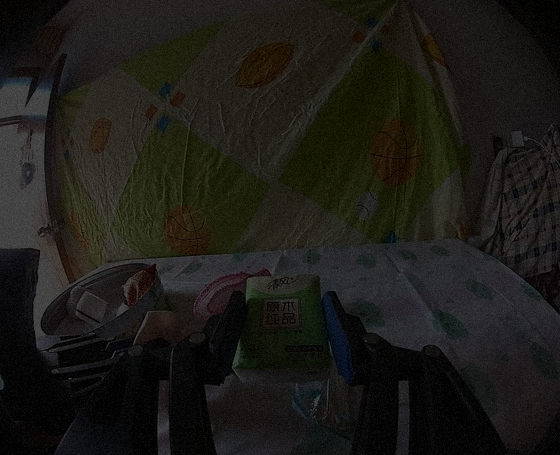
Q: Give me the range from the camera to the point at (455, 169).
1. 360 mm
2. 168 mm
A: 1. 360 mm
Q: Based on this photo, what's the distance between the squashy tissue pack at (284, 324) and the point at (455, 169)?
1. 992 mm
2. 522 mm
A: 2. 522 mm
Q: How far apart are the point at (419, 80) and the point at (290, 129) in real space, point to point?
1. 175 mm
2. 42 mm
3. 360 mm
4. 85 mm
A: 3. 360 mm
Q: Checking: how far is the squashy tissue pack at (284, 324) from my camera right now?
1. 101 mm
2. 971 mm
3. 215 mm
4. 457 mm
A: 1. 101 mm
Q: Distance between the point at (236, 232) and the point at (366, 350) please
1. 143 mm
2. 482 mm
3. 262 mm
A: 2. 482 mm
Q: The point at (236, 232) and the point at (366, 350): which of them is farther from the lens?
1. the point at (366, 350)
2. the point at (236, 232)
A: 2. the point at (236, 232)
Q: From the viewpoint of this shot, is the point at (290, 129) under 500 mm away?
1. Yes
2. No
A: 1. Yes
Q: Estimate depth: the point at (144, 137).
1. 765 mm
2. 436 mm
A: 2. 436 mm
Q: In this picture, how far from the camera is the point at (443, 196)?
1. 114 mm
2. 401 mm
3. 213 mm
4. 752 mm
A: 2. 401 mm
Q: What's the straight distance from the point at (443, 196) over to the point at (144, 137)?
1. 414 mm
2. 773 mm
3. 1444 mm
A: 2. 773 mm
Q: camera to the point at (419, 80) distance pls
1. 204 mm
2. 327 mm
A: 2. 327 mm
